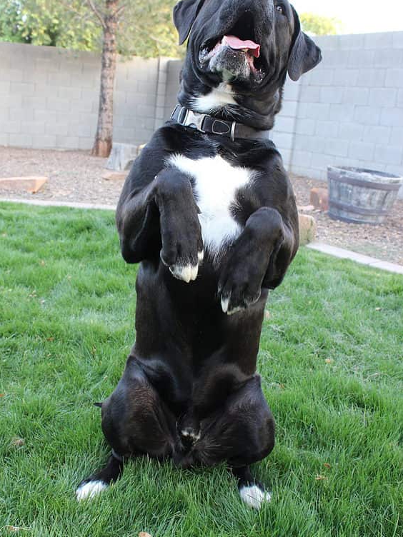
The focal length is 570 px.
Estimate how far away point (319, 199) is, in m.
7.664
